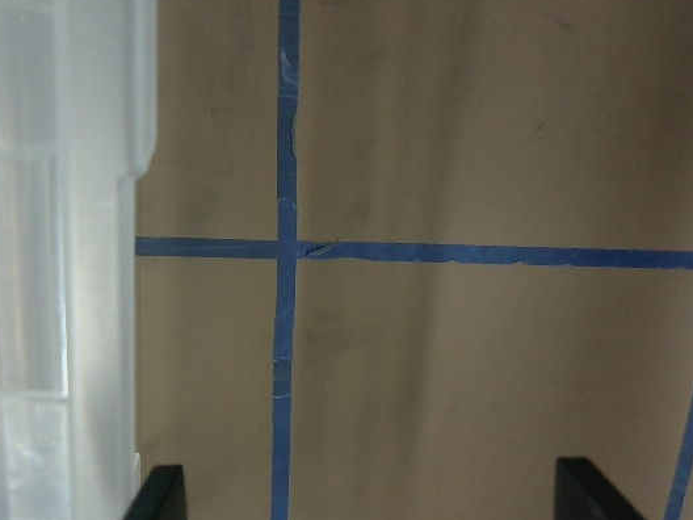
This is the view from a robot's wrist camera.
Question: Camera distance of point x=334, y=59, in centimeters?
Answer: 29.0 centimeters

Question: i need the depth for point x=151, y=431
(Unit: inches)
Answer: 13.3 inches

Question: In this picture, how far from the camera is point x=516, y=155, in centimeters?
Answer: 31.0 centimeters

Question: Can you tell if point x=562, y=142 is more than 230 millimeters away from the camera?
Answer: yes

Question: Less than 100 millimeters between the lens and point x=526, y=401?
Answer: no

